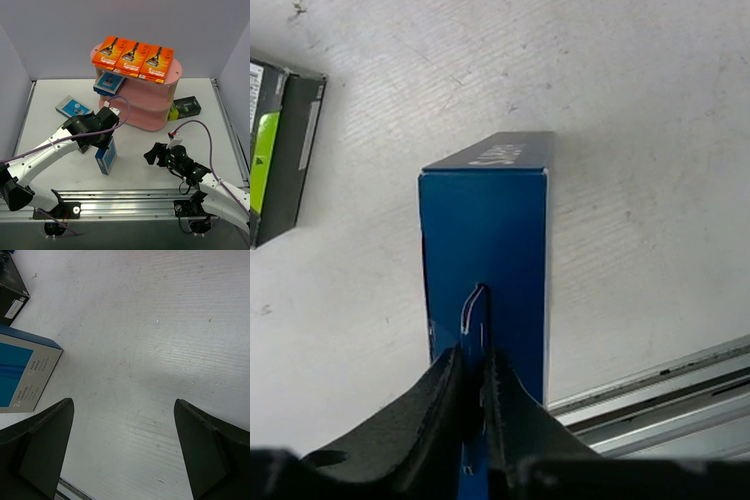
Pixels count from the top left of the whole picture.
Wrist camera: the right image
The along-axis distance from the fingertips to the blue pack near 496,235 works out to 3 cm.
